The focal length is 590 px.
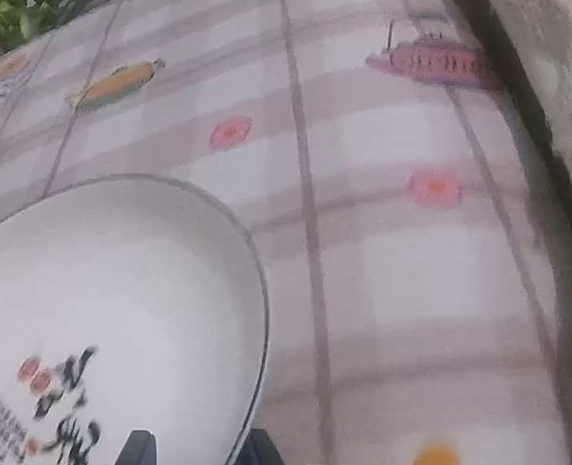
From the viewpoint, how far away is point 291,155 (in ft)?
0.856

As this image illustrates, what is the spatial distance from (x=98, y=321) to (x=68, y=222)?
0.039m

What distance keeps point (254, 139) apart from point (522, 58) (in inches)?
5.15

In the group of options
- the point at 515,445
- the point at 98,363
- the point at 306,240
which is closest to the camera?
the point at 515,445

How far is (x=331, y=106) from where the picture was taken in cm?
27.6

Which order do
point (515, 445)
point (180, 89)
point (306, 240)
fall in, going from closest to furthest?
point (515, 445), point (306, 240), point (180, 89)

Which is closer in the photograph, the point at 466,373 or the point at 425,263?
the point at 466,373

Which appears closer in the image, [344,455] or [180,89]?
[344,455]

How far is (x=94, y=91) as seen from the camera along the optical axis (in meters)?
0.388

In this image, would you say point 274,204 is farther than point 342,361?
Yes

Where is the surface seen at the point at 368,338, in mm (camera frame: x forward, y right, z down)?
(186, 26, 33)

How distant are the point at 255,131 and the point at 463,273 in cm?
12.8

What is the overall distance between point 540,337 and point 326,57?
18.8 centimetres

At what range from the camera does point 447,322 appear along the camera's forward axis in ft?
0.603

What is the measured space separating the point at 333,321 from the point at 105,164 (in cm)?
17.6

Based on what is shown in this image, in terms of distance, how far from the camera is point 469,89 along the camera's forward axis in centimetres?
27.1

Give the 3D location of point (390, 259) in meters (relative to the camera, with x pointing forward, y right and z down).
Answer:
(0.205, 0.036, 0.009)

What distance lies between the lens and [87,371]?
0.177 m

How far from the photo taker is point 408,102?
0.265m

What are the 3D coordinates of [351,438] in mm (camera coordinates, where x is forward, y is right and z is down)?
(164, 20, 58)

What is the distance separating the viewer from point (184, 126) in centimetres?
31.1

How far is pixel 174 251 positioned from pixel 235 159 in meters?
0.098

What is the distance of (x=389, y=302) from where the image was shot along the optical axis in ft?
0.635
